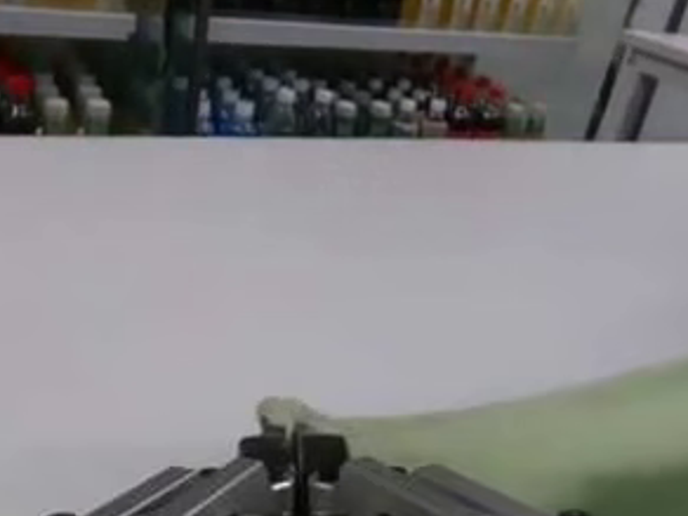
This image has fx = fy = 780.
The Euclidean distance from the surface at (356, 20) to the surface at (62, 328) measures 1.20 metres.
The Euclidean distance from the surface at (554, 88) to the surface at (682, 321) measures 1.44 metres.
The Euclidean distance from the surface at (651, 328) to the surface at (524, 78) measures 1.50 metres.
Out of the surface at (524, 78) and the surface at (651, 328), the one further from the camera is the surface at (524, 78).
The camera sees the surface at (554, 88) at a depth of 1.83 metres.
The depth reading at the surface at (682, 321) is 0.48 metres.
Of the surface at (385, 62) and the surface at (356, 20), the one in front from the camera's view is the surface at (356, 20).
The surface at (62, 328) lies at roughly 0.33 metres from the camera.
